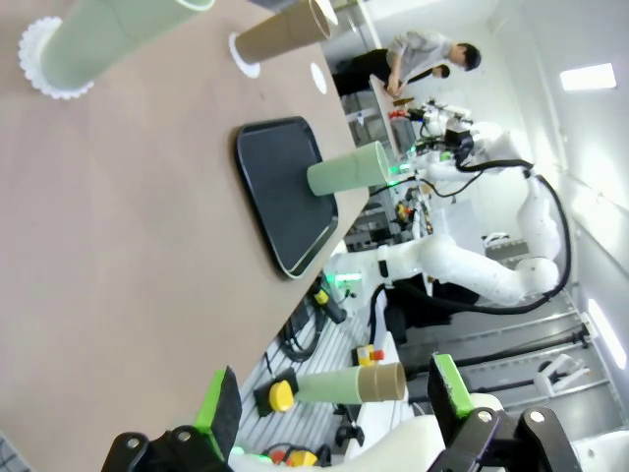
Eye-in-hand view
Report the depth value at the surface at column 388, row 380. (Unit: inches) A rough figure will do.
28 inches

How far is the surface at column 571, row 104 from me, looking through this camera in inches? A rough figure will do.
110 inches

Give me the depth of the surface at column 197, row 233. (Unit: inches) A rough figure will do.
16 inches

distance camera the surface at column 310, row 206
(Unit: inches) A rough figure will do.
29 inches

